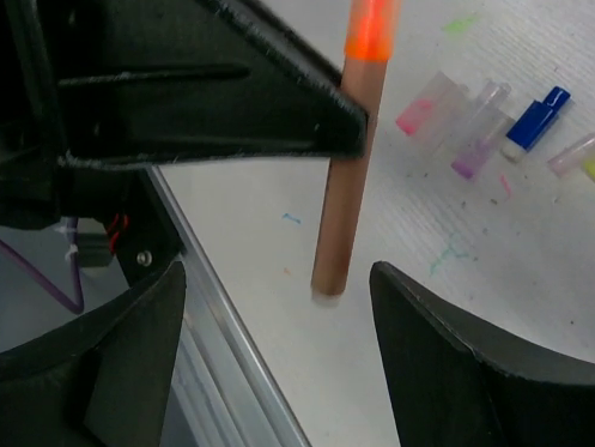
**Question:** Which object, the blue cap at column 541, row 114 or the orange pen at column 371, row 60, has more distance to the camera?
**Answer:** the blue cap

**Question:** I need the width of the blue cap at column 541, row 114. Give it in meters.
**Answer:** 0.014 m

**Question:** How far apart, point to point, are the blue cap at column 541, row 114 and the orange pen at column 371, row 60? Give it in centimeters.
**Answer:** 15.5 cm

